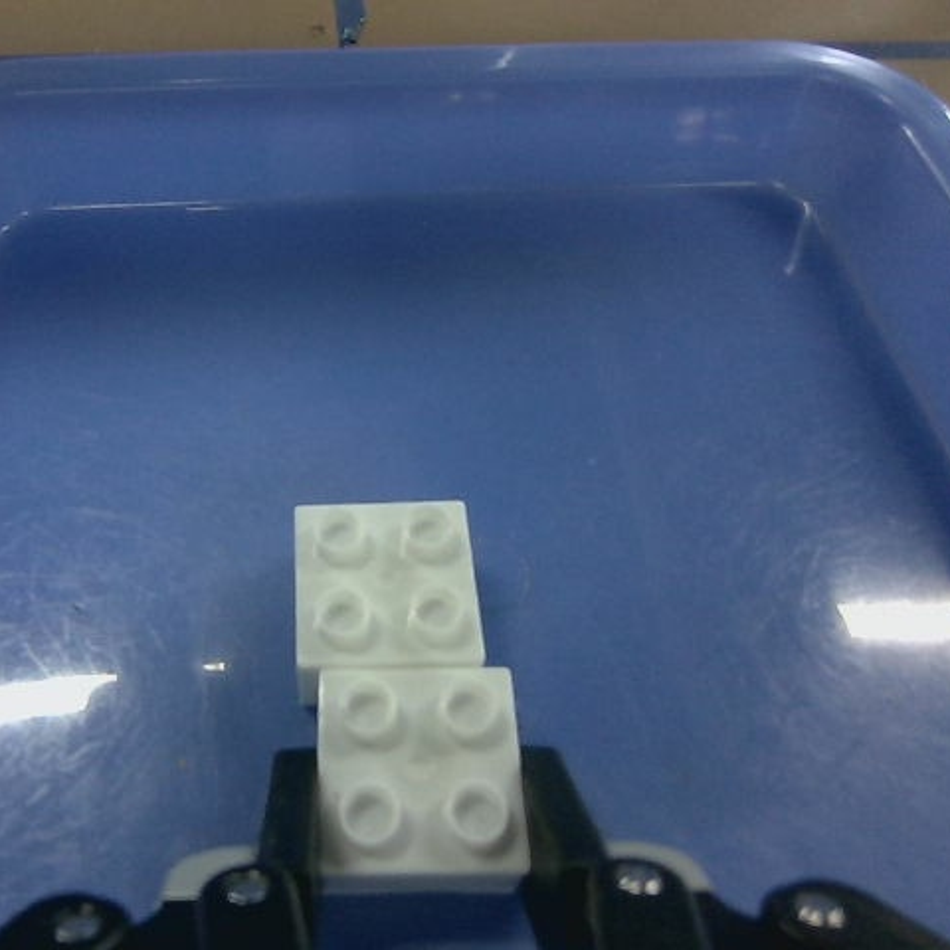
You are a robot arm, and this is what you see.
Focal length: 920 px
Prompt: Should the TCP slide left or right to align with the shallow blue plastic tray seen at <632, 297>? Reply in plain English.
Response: The answer is right.

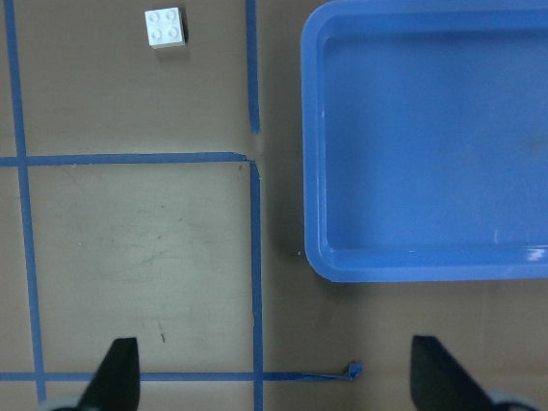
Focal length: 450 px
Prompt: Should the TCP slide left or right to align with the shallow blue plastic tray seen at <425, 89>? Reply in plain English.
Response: The answer is right.

